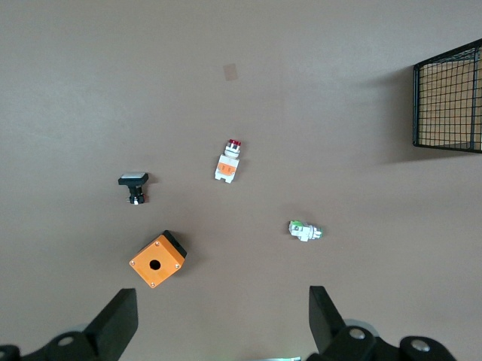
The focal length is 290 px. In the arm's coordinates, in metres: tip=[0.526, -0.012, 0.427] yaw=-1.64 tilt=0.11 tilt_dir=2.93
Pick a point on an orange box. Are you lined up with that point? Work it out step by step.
Orange box: pixel (160, 259)
Where the gripper would land: (241, 171)
Error right in the image ≈ -0.159 m
Error up in the image ≈ -0.158 m
Image right, in the arm's axes = (cos(yaw), sin(yaw)) = (cos(-1.64), sin(-1.64)) = (-0.069, -0.998)
Image up, in the arm's axes = (-sin(yaw), cos(yaw)) = (0.998, -0.069)
Move = error right · image right + error up · image up = -0.159 · (-0.069, -0.998) + (-0.158) · (0.998, -0.069) = (-0.147, 0.170) m
New position = tip + move = (0.526, -0.012) + (-0.147, 0.170) = (0.379, 0.158) m
Length of the move = √((-0.147)² + 0.170²) = 0.225 m
Lined up (within 0.02 m)? 0.225 ≥ 0.02, so no
